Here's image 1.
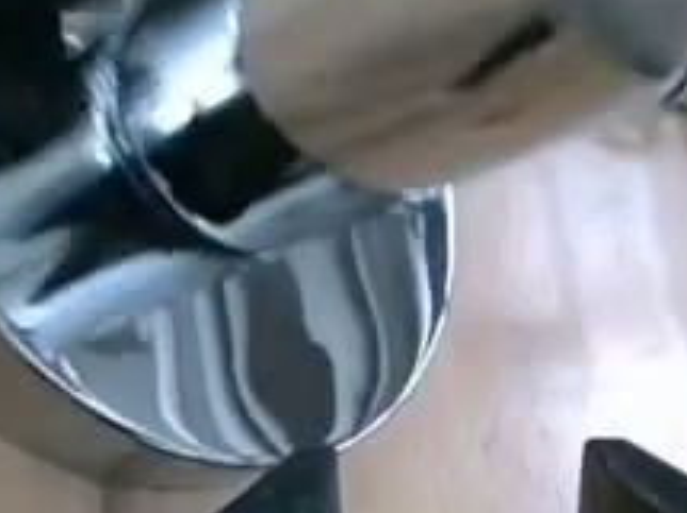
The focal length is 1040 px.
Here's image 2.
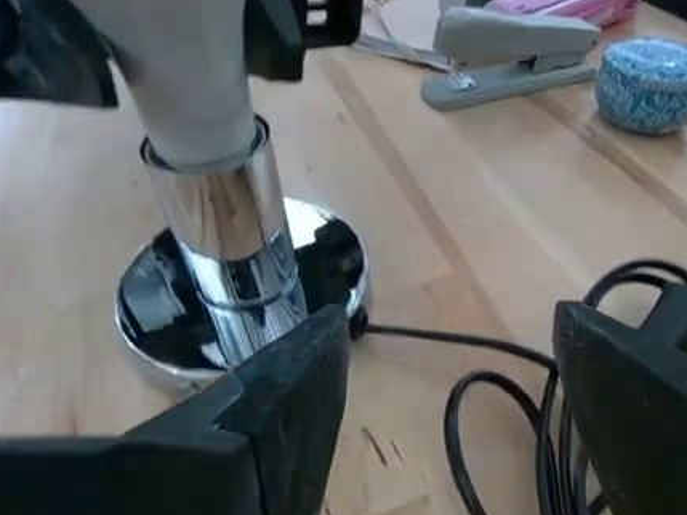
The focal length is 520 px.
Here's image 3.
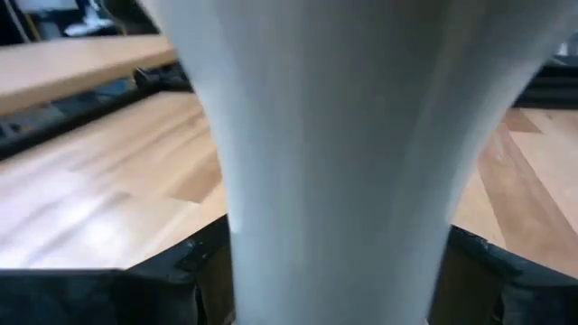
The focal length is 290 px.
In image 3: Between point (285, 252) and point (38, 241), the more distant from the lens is point (38, 241).
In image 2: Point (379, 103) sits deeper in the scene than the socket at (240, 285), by 148mm.
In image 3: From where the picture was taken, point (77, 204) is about 257mm away.
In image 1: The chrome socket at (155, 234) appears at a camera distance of 134mm.
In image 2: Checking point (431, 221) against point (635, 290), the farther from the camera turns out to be point (431, 221).
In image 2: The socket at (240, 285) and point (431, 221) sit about 102mm from each other.
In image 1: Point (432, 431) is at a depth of 186mm.
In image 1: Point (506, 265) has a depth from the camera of 217mm.
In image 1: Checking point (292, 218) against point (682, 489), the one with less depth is point (682, 489).
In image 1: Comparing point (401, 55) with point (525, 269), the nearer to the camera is point (401, 55).
